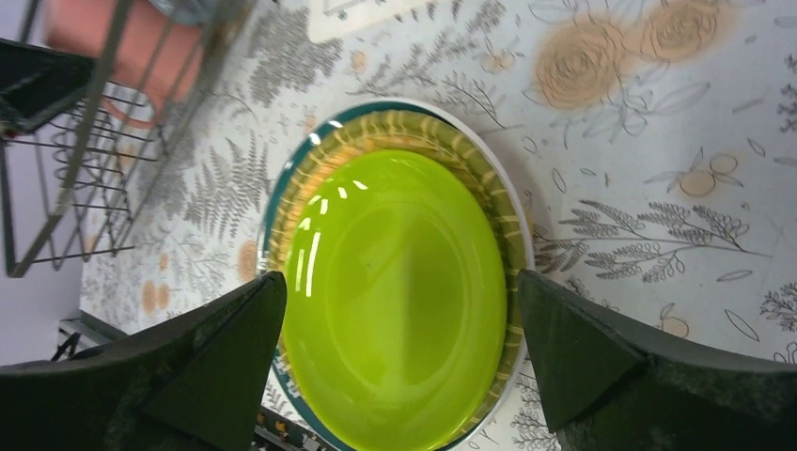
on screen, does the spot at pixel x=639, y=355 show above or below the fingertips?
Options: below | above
below

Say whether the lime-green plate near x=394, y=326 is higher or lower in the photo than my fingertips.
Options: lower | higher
lower

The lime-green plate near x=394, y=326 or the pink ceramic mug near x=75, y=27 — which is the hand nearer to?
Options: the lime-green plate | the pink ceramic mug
the lime-green plate

